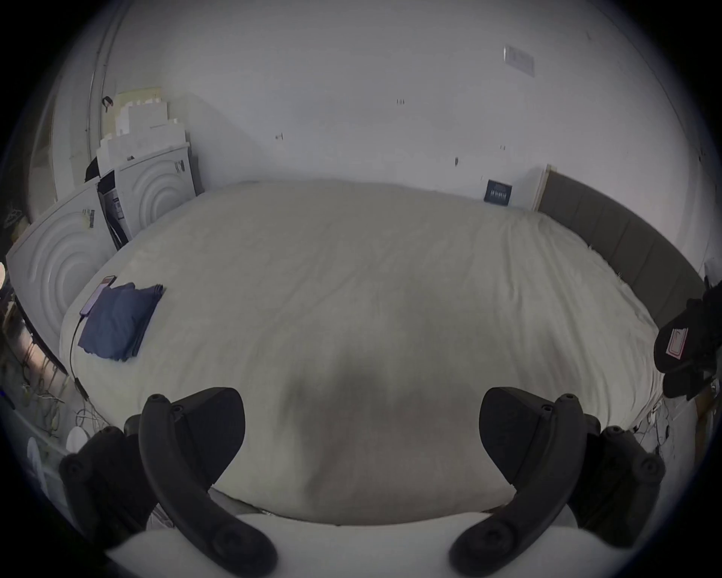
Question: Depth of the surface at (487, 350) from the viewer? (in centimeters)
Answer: 26.6 centimeters.

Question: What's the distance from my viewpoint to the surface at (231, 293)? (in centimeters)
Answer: 32.5 centimeters.

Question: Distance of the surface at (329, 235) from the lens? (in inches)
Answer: 19.2 inches.

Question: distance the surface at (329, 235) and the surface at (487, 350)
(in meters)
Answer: 0.402 meters.

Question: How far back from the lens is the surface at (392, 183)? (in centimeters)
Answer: 108.0 centimeters.

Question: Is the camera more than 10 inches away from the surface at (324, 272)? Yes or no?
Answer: Yes.

